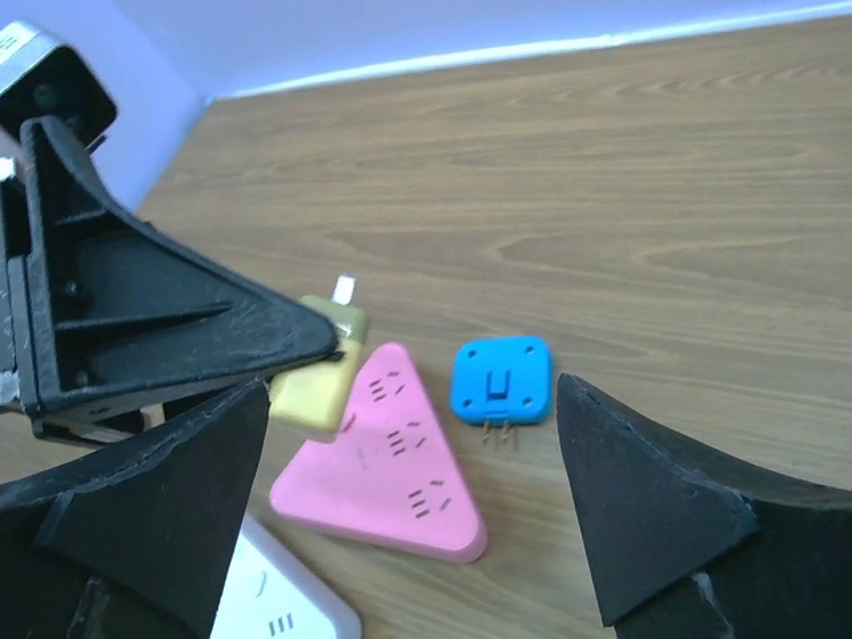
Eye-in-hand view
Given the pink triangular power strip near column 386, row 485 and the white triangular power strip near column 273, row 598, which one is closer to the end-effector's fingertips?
The pink triangular power strip
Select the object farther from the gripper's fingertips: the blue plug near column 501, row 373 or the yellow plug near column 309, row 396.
The blue plug
